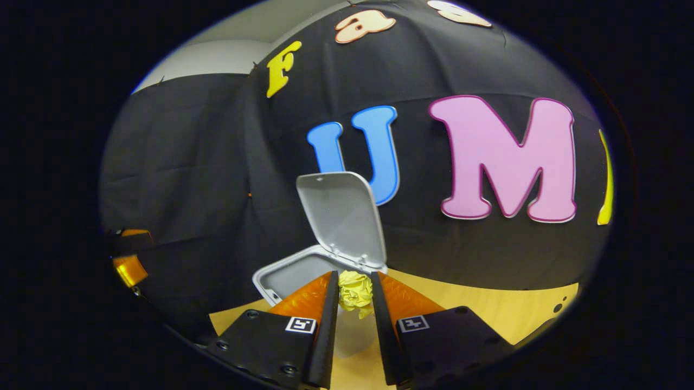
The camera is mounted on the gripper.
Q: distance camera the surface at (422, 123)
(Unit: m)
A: 0.388 m
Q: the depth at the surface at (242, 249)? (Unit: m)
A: 0.834 m
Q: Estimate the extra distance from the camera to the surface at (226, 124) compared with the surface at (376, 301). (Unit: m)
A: 0.622 m
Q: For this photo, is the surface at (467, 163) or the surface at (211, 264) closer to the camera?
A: The surface at (467, 163)
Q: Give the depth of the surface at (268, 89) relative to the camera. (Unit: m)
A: 0.801 m
